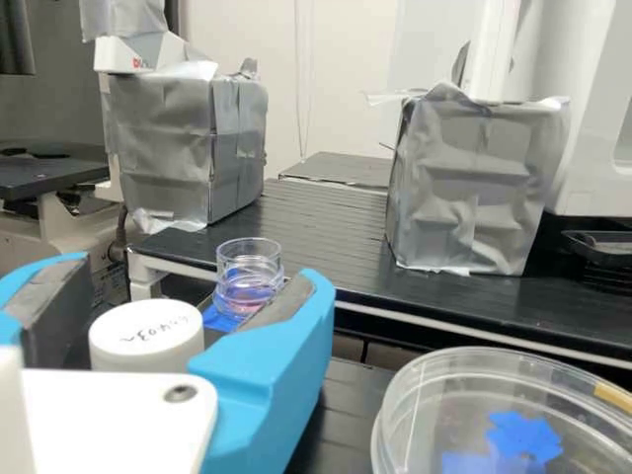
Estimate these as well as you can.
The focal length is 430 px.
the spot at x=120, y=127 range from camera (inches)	13.7
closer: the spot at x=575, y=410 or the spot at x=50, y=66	spot at x=575, y=410
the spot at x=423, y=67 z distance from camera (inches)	18.9
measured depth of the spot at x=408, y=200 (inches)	11.3
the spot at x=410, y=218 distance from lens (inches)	11.4
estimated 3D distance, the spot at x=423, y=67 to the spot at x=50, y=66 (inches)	38.1
